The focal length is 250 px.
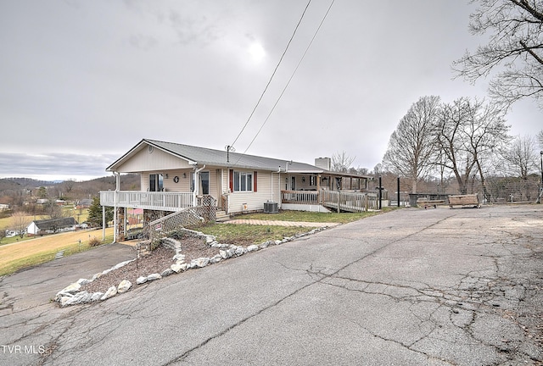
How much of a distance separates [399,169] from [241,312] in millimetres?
31379

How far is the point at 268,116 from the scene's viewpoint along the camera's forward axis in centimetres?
1452

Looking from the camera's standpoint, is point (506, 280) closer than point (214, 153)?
Yes

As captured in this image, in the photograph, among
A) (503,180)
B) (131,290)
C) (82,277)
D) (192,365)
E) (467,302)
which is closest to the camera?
(192,365)

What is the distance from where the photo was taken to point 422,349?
2.47 m

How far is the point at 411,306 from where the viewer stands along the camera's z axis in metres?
3.33

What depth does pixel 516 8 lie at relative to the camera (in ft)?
22.1

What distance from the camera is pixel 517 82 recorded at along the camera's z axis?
792 cm

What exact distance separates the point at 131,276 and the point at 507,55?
11849 millimetres

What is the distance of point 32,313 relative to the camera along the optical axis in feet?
17.0

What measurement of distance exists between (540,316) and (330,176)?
19271 mm

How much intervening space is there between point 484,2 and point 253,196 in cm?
1339

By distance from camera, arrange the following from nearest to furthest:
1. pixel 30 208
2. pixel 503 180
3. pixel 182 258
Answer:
1. pixel 182 258
2. pixel 503 180
3. pixel 30 208

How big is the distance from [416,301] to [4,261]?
89.9 feet

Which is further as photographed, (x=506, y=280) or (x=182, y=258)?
(x=182, y=258)

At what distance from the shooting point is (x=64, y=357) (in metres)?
3.08

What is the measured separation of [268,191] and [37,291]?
1273 cm

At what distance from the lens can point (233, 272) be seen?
17.8 ft

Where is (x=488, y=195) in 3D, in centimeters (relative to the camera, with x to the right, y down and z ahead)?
(1841, 105, 2150)

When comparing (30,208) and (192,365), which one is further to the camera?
(30,208)

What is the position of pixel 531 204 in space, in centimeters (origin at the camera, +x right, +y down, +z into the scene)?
(1655, 138, 1611)

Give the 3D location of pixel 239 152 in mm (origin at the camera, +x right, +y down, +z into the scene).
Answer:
(-2699, -2627, 21469)

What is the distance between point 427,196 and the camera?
23281 mm
